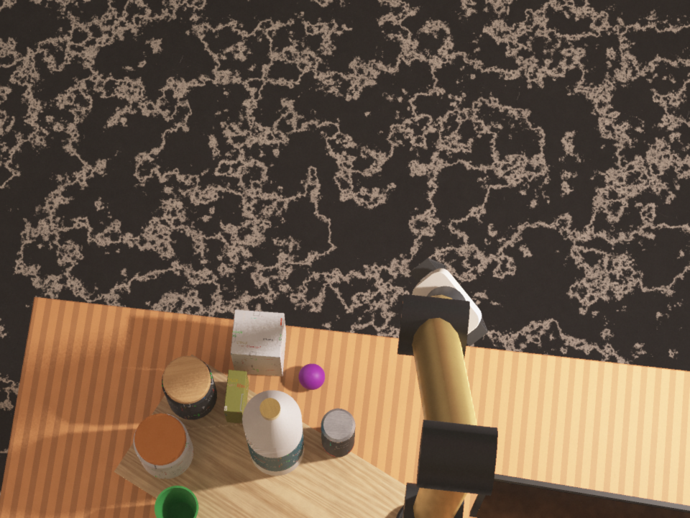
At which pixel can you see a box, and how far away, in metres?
(236, 396), 2.862 metres

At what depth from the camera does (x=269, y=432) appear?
2.67 m

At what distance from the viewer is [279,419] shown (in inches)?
104.43

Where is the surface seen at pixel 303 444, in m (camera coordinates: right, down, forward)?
(-0.065, 0.292, 2.875)

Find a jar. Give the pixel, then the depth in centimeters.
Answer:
(163,446), 280.6 centimeters

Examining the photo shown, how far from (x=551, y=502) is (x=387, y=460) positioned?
1.390ft

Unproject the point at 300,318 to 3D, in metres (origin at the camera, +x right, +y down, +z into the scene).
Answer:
(-0.095, 0.128, 3.923)

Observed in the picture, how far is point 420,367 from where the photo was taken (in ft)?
7.38

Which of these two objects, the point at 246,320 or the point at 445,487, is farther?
the point at 246,320

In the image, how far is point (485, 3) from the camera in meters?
4.14

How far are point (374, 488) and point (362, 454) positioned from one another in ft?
0.19

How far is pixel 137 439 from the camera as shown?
110.58 inches

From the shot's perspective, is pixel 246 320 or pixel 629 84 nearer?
pixel 246 320

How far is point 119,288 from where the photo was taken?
394.0 centimetres

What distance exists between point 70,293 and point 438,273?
5.315 feet

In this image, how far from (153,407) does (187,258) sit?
3.414 feet

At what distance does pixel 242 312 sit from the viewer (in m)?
2.86

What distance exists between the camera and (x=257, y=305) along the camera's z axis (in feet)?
12.90
